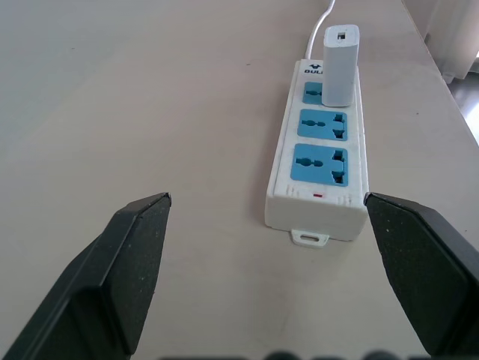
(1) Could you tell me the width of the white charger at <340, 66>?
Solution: Approx. 0.8 inches.
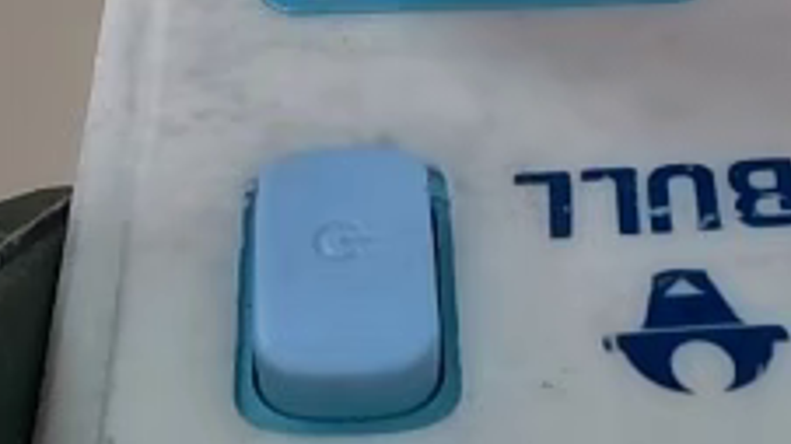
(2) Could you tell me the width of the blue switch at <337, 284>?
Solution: Approx. 0.5 inches.
